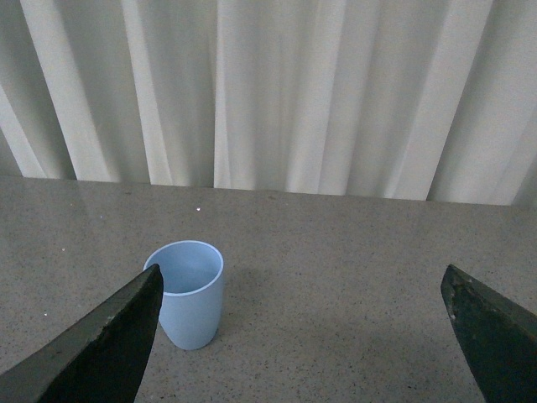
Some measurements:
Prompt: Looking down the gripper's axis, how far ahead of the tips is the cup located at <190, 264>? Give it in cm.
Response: About 22.1 cm along the axis.

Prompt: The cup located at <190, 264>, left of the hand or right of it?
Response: Hmm, left.

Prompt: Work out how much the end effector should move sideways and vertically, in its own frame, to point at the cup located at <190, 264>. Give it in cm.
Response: It's 9.7 cm to the left and 18.0 cm down.

